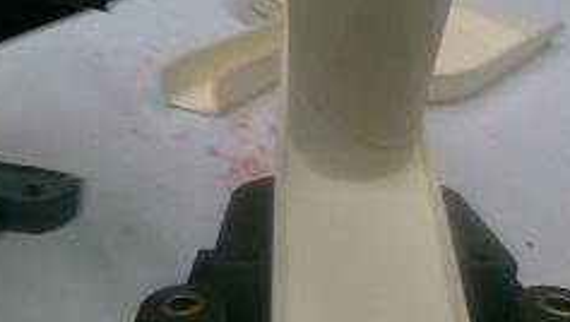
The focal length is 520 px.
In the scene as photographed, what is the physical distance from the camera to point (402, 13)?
0.08 m

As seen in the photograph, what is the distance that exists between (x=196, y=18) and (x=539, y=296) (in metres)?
0.29

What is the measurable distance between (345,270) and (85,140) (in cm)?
20.3

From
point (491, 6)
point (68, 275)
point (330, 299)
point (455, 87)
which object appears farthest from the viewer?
point (491, 6)

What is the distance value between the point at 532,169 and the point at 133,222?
0.17m

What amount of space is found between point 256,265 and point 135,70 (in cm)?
23.4

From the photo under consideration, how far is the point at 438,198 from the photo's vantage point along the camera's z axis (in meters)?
0.09

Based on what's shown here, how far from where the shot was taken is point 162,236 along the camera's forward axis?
206 millimetres

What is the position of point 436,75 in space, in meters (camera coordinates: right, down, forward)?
(0.068, -0.038, 0.238)

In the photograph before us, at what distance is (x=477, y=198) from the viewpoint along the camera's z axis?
208 mm

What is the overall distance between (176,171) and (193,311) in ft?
0.55

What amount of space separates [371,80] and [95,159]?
0.19 m

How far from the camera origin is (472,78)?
244 mm

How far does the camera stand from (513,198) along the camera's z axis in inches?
8.14

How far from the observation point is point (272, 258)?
82 mm

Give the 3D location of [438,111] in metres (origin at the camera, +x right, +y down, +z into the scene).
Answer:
(0.073, -0.023, 0.248)

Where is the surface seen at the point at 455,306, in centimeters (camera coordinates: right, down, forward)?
(2.5, 2.1, 7.3)

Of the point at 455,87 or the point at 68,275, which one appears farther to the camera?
the point at 455,87

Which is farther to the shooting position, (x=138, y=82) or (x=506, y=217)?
(x=138, y=82)

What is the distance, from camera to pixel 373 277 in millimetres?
78

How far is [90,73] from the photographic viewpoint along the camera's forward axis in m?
0.29

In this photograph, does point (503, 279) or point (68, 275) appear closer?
point (503, 279)

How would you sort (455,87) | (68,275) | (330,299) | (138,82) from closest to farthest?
(330,299), (68,275), (455,87), (138,82)
